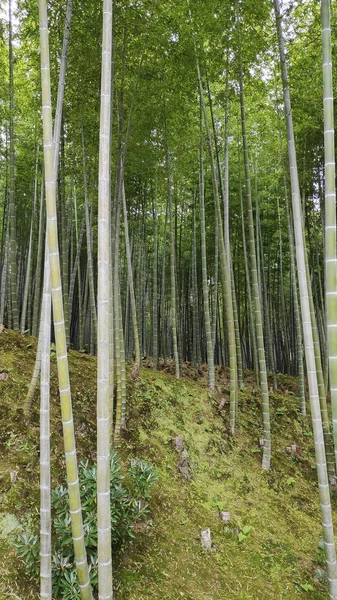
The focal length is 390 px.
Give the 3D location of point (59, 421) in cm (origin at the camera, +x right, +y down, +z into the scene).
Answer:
(-92, 103, 325)

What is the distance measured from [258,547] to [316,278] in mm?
6108

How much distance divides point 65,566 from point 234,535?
1.67 meters

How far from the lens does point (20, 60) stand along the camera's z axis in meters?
4.52

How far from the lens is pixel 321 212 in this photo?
19.4 ft

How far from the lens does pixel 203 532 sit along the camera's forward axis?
306cm

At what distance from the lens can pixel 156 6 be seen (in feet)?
10.7

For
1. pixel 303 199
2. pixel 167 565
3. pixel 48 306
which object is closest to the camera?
pixel 48 306

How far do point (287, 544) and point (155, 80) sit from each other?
15.4 feet

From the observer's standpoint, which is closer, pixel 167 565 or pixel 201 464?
pixel 167 565

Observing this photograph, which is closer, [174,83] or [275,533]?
[275,533]

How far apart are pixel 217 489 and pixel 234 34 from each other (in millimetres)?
4396

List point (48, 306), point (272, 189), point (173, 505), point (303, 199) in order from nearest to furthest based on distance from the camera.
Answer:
point (48, 306), point (173, 505), point (303, 199), point (272, 189)

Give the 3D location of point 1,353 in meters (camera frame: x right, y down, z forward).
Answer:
(-1.67, 0.53, 3.85)

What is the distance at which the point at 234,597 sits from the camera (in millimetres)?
2648

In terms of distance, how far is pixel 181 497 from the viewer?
3412 mm

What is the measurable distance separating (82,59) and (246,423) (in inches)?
173

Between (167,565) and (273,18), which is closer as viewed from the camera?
(167,565)

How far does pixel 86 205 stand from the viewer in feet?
14.6

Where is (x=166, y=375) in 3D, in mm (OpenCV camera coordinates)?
(-28, 1046, 5344)

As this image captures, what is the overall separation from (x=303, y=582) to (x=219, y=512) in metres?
0.81

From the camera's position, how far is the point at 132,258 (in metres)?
7.80

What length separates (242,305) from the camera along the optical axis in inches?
432
